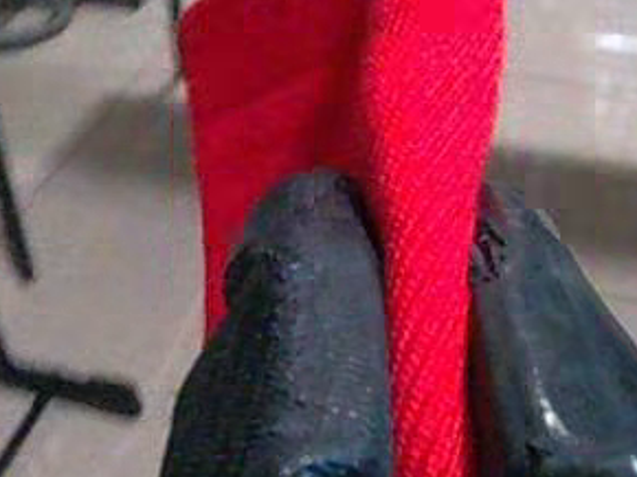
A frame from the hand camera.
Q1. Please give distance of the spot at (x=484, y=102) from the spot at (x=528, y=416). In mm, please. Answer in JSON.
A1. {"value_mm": 30}

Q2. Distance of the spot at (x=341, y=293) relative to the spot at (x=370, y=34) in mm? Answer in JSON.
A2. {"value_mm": 27}

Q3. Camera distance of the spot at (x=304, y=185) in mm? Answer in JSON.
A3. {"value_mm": 75}

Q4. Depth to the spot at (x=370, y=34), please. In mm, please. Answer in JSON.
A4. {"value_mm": 79}

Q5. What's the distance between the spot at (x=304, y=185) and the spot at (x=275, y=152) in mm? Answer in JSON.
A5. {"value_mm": 59}

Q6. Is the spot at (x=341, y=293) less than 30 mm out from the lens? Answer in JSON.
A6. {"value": false}

